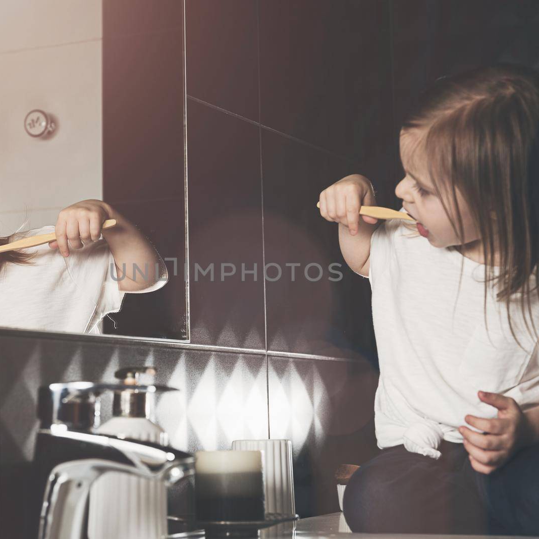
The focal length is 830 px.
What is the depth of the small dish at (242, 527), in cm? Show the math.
Endpoints: (202, 529), (298, 517)
Physical span ≈ 9.9 cm
Apparent span = √((298 - 202)² + (529 - 517)²) = 97 px
Distance from the camera = focal length × physical span / apparent span = 830 × 9.9 / 97 = 84.7 cm
